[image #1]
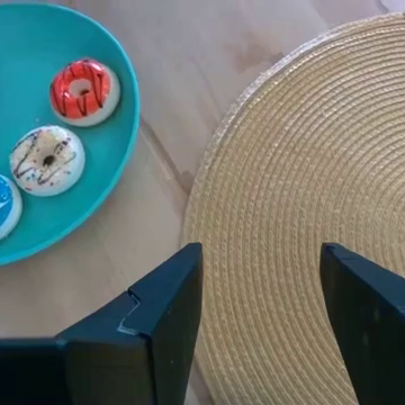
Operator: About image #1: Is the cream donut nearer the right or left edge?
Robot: left
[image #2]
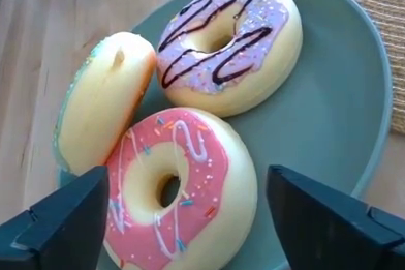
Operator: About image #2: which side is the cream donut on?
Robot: left
